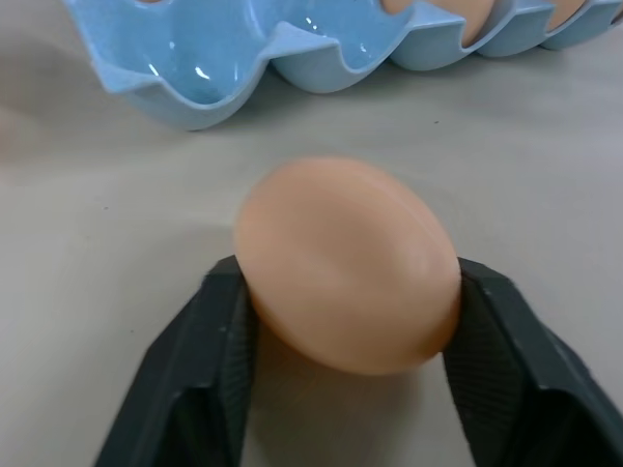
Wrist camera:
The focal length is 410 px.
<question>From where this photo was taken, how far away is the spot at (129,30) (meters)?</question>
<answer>0.121</answer>
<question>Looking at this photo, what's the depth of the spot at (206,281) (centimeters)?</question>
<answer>7.7</answer>
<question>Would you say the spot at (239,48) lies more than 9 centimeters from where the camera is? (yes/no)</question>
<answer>Yes</answer>
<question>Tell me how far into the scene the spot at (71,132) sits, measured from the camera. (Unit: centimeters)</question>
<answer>12.1</answer>
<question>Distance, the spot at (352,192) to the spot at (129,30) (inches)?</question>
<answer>3.6</answer>
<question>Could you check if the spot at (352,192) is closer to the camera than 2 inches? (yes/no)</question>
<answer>No</answer>
